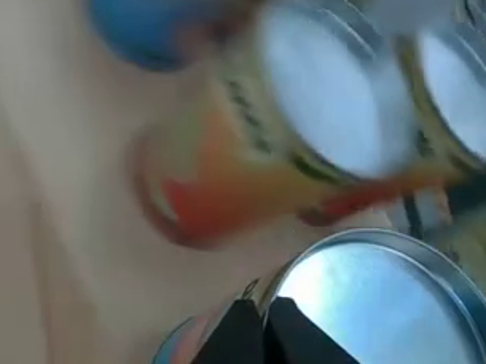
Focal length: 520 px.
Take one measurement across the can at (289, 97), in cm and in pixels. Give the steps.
Real size: about 11.9 cm
Opposite edges: (131, 160), (393, 57)
Size in pixels = sqrt((393 - 131)^2 + (160 - 57)^2) = 282 px
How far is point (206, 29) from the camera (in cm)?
21.5
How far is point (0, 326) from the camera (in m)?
0.321
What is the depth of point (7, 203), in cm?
34.4
